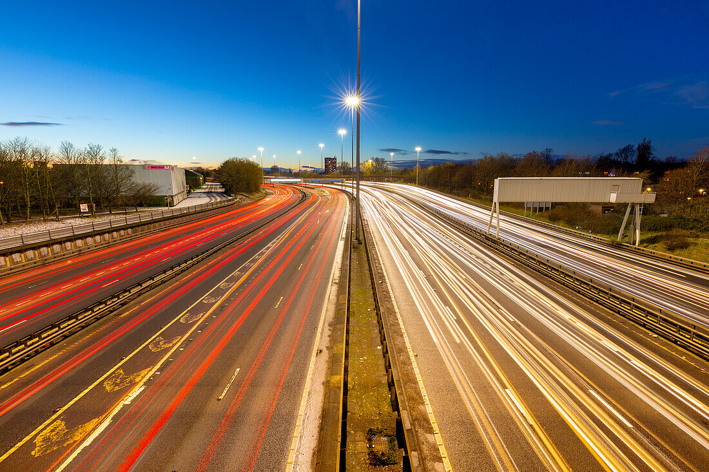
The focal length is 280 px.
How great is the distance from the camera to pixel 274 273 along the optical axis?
20.1m

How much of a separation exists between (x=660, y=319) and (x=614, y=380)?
5920 millimetres

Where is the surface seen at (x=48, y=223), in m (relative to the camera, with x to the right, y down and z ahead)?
(-40.94, -1.64, 37.50)

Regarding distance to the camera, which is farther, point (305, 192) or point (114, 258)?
point (305, 192)

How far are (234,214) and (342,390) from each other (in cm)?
4475

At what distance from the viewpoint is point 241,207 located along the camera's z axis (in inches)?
2194

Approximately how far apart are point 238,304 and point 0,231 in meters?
39.6

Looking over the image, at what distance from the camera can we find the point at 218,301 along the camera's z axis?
15.6m

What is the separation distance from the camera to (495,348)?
1141 centimetres

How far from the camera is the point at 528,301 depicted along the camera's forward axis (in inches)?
616

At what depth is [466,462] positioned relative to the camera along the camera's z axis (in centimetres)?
682

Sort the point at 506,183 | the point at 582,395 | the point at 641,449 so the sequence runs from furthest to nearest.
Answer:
1. the point at 506,183
2. the point at 582,395
3. the point at 641,449

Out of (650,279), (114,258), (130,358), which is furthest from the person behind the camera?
(114,258)

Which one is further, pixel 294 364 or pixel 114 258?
pixel 114 258

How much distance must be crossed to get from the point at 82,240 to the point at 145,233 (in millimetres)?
6786

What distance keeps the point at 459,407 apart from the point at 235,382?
7304 millimetres

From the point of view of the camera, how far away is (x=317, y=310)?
14.7m

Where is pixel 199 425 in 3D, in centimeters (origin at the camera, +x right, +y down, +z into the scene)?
(-431, 529, 779)

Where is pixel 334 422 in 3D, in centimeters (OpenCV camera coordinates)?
(-54, 516, 776)

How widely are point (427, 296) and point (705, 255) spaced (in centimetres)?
3009

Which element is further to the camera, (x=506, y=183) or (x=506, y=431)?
(x=506, y=183)

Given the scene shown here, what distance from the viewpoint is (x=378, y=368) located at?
10.0 m

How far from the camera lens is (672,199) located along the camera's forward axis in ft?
133
